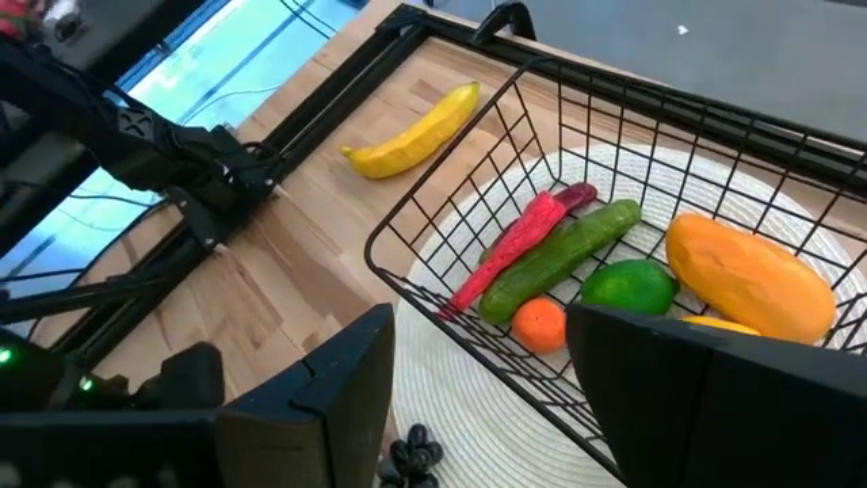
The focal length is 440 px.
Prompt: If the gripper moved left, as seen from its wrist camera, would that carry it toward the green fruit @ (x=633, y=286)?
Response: no

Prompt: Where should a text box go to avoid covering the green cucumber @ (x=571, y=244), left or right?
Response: left

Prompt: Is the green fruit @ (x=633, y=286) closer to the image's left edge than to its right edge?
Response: no

